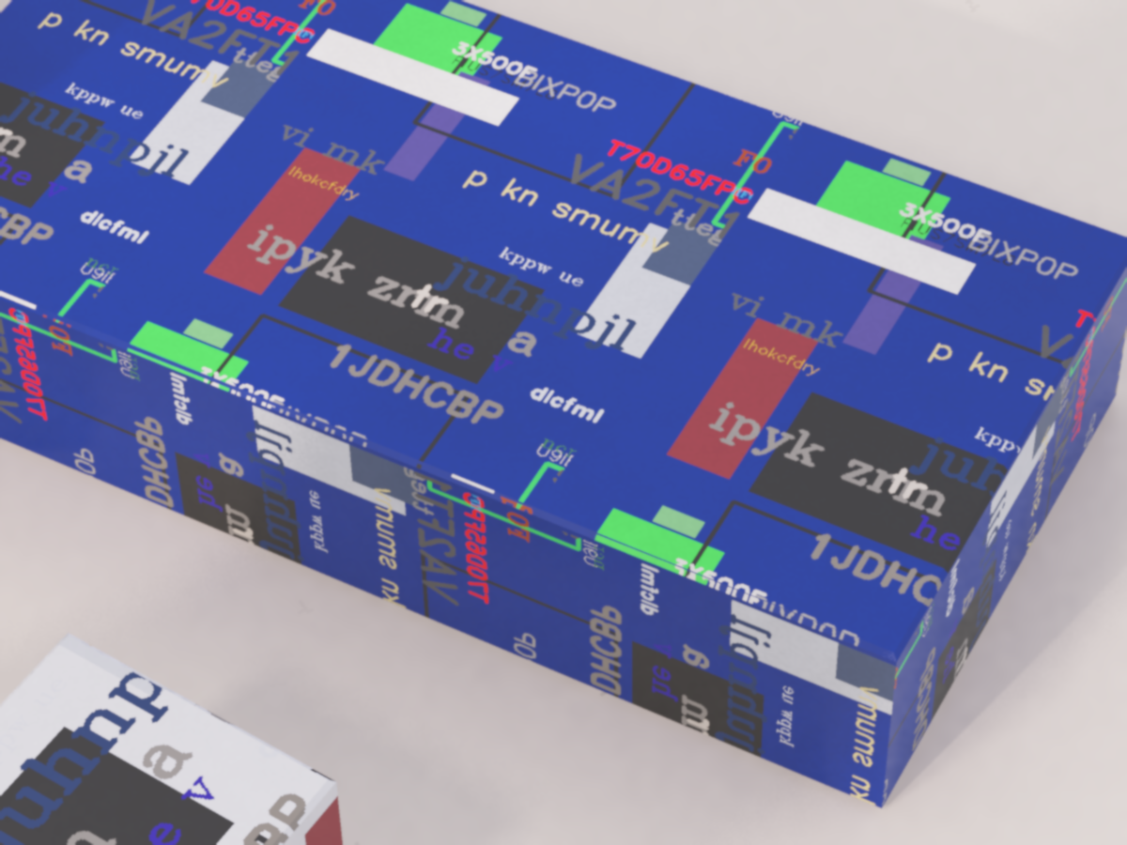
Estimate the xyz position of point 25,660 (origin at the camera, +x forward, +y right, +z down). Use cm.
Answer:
(54.1, -8.3, 3.7)

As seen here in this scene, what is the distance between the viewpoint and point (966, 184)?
0.552 metres

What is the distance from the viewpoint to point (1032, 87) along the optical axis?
620 mm

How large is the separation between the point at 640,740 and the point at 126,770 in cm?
8.7

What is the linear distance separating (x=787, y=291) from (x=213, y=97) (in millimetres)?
100

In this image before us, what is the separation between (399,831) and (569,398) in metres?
0.069

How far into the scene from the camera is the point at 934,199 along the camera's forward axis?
1.805 ft

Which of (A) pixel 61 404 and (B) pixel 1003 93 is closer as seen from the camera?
(A) pixel 61 404

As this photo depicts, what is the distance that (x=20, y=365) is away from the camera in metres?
0.551

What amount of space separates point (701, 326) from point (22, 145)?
0.374 ft

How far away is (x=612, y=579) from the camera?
0.512 metres

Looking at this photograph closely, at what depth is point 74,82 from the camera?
570 mm

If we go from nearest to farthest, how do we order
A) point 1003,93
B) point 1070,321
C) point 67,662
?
point 67,662 → point 1070,321 → point 1003,93

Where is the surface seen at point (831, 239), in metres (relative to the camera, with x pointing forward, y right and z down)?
(0.545, 0.041, -0.028)

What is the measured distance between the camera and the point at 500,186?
553mm

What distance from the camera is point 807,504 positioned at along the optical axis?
1.675 ft

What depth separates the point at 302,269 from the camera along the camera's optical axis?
54.2cm

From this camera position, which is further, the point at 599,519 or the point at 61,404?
the point at 61,404

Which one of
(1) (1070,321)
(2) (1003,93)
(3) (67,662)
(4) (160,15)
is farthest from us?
(2) (1003,93)

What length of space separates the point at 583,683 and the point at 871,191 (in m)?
0.090

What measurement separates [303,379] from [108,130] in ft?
0.208

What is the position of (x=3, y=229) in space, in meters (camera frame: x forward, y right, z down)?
(0.548, -0.087, -0.030)

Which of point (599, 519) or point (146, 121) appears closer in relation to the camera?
point (599, 519)
